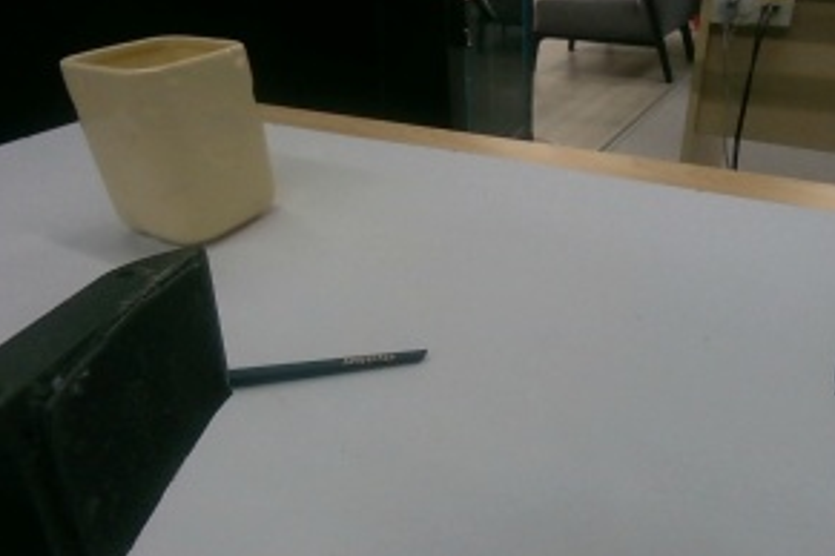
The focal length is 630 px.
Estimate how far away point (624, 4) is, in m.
3.31
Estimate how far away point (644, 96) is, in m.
3.20
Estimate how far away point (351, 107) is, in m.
1.51
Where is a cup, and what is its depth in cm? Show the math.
Location: (159, 90)
Edge pixels: (96, 158), (260, 117)
Size in pixels = sqrt((260 - 96)^2 + (158 - 117)^2) = 169 px
Actual size: about 9.9 cm
Distance = focal length * actual size / size in pixels = 630 * 9.9 / 169 = 36.9 cm
